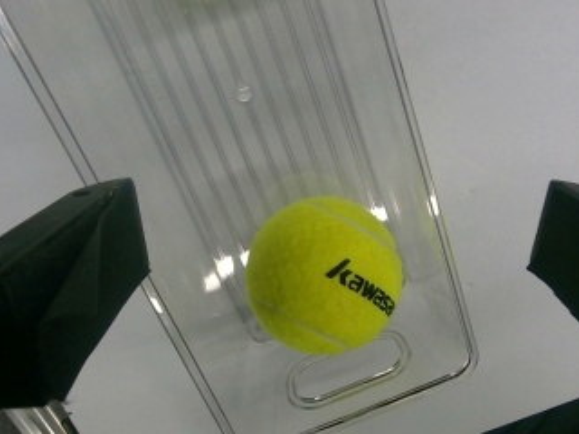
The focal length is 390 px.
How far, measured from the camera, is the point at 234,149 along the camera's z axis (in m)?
0.188

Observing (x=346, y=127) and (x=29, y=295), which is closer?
(x=29, y=295)

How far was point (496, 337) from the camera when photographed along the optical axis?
0.751ft

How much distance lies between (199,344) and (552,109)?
0.736 feet

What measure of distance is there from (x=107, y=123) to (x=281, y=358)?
5.90 inches

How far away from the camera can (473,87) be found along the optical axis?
187 millimetres

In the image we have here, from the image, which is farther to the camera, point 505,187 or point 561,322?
point 561,322

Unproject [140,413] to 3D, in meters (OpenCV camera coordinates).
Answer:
(-0.083, 0.110, 0.226)

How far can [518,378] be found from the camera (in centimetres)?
23.9

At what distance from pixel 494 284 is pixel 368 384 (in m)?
0.109

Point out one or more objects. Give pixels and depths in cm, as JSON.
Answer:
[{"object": "ribbed tray floor", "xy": [237, 109], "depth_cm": 18.3}]

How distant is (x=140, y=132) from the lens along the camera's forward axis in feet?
0.604

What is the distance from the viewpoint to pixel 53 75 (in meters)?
0.176

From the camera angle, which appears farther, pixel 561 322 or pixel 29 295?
pixel 561 322

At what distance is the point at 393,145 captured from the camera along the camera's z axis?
0.632 ft

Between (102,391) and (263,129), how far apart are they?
166mm

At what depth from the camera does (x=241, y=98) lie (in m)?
0.182

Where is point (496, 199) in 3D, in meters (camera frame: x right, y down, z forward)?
(0.113, -0.009, 0.204)
